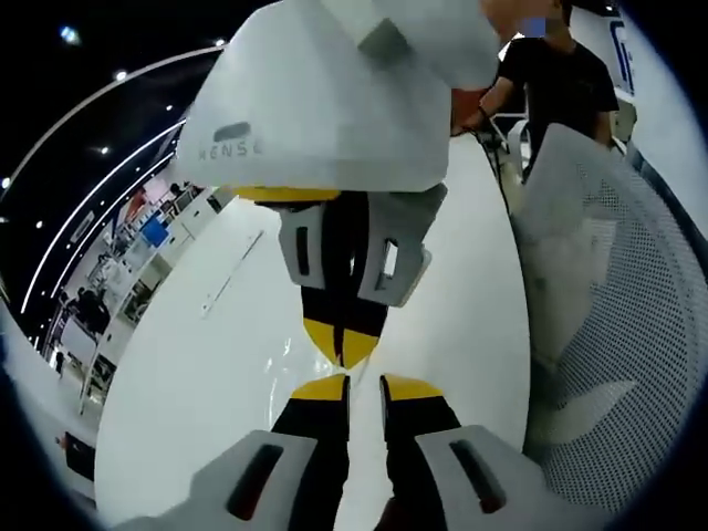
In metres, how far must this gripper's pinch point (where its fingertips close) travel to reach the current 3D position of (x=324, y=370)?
0.155

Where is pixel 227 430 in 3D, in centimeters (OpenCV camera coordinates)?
(-18.5, 23.2, 22.5)

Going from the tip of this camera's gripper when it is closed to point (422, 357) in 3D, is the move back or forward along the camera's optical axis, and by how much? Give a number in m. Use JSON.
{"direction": "forward", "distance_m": 0.099}

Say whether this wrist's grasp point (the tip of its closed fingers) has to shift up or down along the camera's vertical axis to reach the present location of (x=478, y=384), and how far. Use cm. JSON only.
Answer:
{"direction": "down", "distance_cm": 6.3}

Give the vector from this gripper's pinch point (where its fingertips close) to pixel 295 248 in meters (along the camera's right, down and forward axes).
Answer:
(-0.032, -0.059, -0.002)

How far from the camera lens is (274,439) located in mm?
52

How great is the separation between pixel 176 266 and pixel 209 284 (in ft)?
1.706

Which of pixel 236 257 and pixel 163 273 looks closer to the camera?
pixel 236 257

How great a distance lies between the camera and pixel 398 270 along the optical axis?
110 millimetres

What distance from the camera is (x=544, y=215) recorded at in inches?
9.01

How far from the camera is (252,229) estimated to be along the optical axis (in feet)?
2.143

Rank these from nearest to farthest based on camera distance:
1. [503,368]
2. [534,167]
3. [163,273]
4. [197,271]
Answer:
[503,368] < [534,167] < [197,271] < [163,273]

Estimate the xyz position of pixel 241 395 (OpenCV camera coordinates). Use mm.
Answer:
(-167, 185, 263)

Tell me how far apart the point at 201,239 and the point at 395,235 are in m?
1.068

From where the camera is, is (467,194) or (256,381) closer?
(256,381)

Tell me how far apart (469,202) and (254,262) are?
1.524 ft

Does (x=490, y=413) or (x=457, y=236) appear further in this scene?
(x=457, y=236)

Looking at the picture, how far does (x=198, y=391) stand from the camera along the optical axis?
291mm

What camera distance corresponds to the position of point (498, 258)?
26.7 centimetres

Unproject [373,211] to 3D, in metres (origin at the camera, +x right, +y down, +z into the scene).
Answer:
(0.006, -0.023, 0.099)

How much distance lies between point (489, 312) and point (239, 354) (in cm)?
36.1

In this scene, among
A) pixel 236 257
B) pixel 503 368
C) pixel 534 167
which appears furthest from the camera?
pixel 236 257

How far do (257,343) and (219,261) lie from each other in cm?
39.9

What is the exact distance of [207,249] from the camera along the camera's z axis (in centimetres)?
74.0

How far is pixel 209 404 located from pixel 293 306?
0.224 m

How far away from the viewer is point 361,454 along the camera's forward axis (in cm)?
17.1

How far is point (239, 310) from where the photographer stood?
1.315ft
